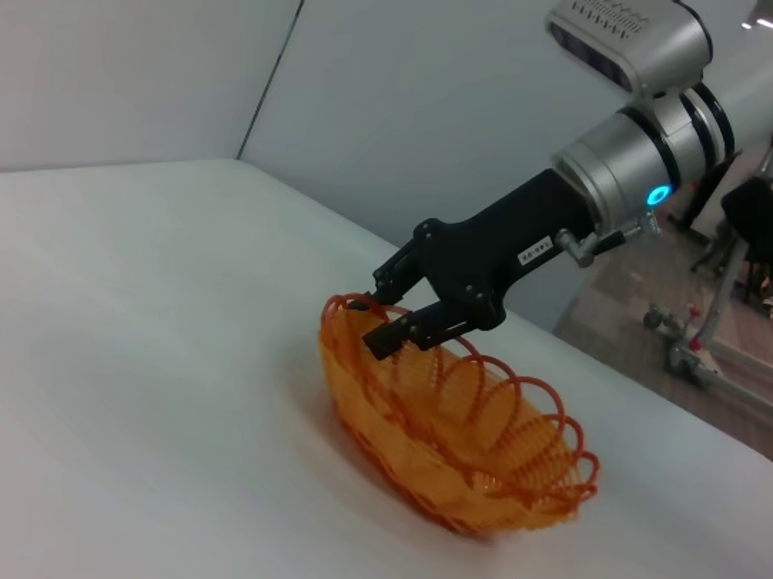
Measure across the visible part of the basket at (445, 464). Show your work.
Actual size ≈ 14.5 cm
Edges: (323, 364), (583, 501)
Apparent size = √((583 − 323)² + (501 − 364)²) = 294 px
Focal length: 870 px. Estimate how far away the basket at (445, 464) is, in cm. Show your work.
Distance from the camera = focal length × actual size / apparent size = 870 × 14.5 / 294 = 42.9 cm
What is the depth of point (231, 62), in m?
0.766
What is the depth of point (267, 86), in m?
0.849
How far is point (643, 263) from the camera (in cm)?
473.9
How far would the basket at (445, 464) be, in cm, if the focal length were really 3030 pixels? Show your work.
Distance from the camera = focal length × actual size / apparent size = 3030 × 14.5 / 294 = 149.4 cm
